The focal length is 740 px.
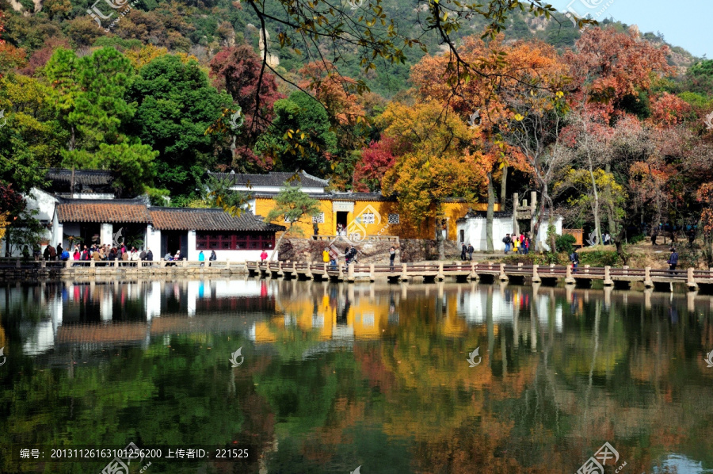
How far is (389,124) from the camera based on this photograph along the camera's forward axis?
48.8 m

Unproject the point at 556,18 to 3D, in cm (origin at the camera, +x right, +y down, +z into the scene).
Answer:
(193, -211, 716)

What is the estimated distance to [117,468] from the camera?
9.66m

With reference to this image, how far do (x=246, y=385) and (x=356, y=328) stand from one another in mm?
7305

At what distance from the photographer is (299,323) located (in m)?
21.6

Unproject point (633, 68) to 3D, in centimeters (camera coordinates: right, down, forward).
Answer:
(1639, -996, 4388)

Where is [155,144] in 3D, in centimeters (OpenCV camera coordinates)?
(-1318, -606, 4866)

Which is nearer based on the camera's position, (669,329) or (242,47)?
(669,329)

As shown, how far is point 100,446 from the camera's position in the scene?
10289 millimetres

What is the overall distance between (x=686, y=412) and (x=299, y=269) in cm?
2849

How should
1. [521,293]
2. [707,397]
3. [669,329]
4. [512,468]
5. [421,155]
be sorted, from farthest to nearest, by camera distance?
[421,155], [521,293], [669,329], [707,397], [512,468]

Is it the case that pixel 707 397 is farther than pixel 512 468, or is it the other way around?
pixel 707 397

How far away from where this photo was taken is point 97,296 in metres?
28.6

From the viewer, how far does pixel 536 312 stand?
24438 millimetres

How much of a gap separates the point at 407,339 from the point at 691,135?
2370 cm

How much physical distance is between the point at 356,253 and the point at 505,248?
8.94m

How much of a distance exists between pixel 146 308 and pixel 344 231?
78.8 ft

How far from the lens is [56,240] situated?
137ft

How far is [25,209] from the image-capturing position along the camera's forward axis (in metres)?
41.8

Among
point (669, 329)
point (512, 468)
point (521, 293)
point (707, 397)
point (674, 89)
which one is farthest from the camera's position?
point (674, 89)

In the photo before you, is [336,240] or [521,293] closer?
[521,293]

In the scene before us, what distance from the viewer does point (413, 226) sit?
4950cm

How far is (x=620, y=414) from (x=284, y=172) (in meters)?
45.5
